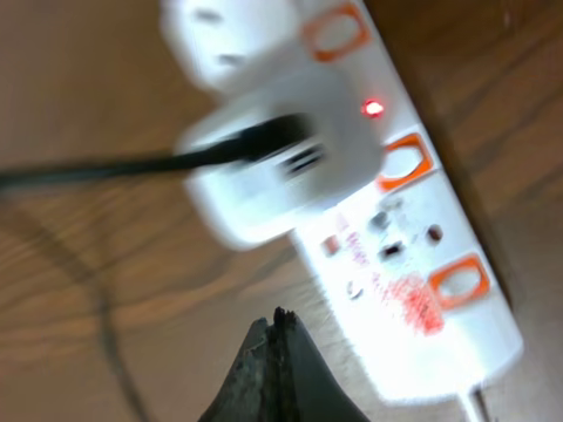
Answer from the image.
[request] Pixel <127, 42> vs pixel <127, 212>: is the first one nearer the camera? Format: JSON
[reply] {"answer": true}
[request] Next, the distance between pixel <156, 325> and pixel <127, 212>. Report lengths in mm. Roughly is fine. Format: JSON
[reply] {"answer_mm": 77}
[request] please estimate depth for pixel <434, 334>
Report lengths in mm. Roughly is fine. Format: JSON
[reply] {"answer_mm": 159}
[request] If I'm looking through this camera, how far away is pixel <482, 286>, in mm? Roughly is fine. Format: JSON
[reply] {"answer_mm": 154}
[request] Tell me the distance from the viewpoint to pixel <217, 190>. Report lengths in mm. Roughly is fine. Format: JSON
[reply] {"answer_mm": 137}
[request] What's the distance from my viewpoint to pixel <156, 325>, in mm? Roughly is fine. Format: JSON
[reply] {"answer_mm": 244}
